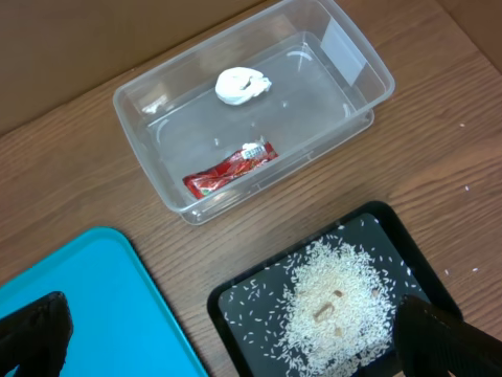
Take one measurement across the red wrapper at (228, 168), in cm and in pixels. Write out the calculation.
Physical span ≈ 13.1 cm
Endpoints: (190, 189), (270, 146)
Span in pixels = √((270 - 190)² + (189 - 146)²) = 91 px
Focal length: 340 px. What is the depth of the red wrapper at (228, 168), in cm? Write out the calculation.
Depth = focal length × physical span / span in pixels = 340 × 13.1 / 91 = 48.9 cm
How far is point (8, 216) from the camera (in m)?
0.513
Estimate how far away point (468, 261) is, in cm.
45.5
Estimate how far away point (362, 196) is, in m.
0.486
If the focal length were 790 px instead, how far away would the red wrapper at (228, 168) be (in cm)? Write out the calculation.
Depth = focal length × physical span / span in pixels = 790 × 13.1 / 91 = 113.7 cm
